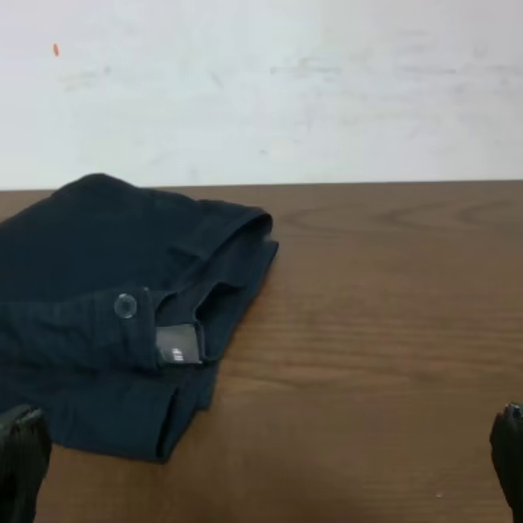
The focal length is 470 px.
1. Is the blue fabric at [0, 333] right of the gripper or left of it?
left
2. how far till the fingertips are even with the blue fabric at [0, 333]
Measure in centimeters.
18cm
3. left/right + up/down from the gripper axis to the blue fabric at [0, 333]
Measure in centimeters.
left: 18cm, down: 10cm
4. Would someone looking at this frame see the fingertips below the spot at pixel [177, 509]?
no
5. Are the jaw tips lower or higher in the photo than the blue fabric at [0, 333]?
lower
